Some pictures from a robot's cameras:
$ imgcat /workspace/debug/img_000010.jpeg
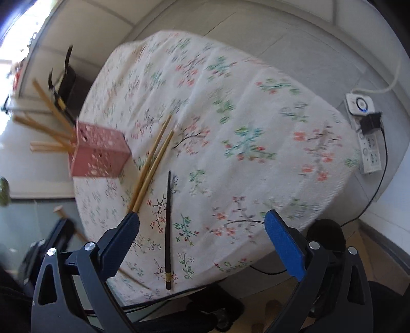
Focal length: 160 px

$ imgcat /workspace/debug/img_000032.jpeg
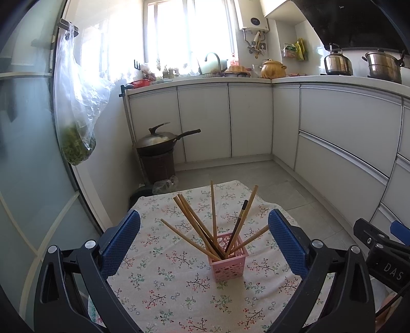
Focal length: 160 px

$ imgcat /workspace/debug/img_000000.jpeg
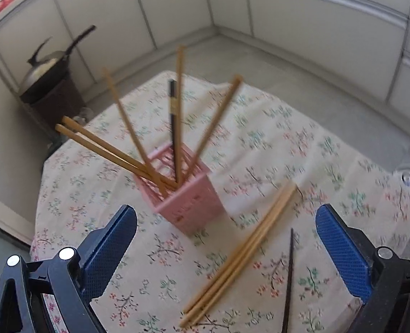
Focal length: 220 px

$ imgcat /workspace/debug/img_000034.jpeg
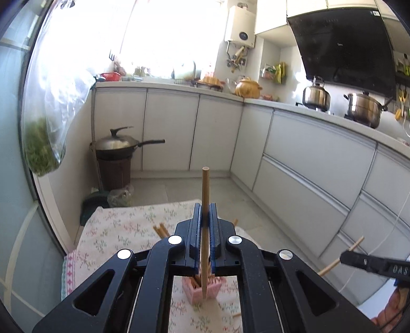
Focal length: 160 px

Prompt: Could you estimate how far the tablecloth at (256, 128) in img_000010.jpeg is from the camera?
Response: 15.4 centimetres

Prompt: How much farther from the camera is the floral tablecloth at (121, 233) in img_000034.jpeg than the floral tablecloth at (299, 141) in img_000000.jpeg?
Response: 9.9 centimetres

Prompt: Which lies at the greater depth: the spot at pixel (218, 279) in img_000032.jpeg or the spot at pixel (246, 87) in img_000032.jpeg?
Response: the spot at pixel (246, 87) in img_000032.jpeg

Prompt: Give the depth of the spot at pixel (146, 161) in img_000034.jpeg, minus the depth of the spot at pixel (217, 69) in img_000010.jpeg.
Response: 107.1 centimetres

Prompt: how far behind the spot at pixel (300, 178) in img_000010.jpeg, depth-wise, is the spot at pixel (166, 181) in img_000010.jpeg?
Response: 8.2 centimetres

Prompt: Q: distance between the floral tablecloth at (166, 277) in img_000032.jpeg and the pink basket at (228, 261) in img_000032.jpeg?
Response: 17.7 centimetres

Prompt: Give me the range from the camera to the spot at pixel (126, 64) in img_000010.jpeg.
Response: 29.0 centimetres

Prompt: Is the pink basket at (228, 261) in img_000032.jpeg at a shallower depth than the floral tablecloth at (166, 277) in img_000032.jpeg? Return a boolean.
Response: true

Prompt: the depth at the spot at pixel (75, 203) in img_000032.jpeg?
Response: 34.0 centimetres

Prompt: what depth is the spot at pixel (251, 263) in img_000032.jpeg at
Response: 33.3 centimetres

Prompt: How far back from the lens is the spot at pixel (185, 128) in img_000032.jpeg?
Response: 123.7 centimetres

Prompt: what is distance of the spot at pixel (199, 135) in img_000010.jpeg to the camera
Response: 18.9 centimetres

